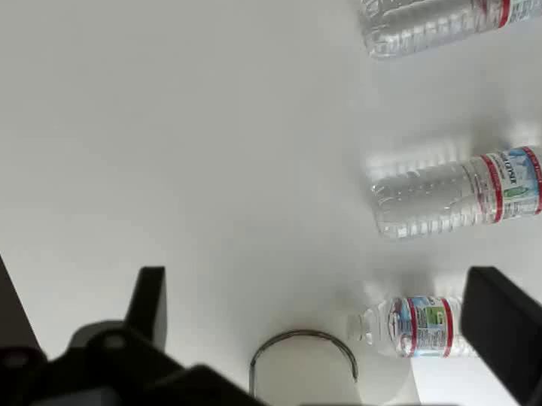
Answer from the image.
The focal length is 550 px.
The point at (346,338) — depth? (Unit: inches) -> 25.0 inches
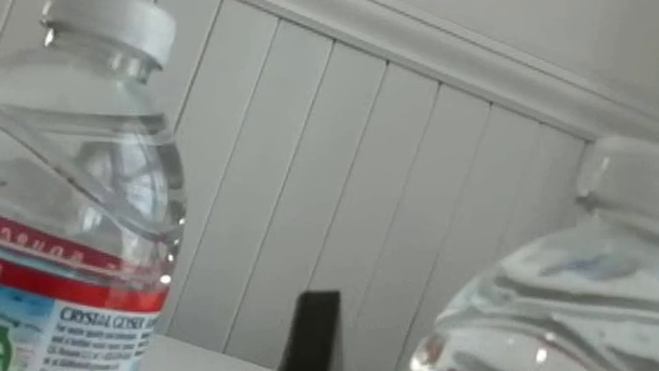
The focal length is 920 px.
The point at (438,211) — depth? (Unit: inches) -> 51.2 inches
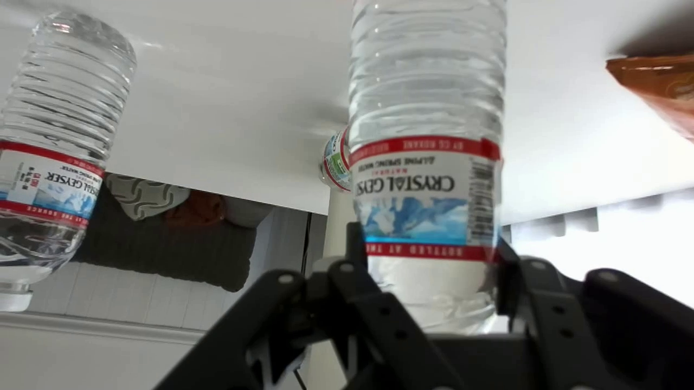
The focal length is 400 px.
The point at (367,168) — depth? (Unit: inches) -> 5.9 inches
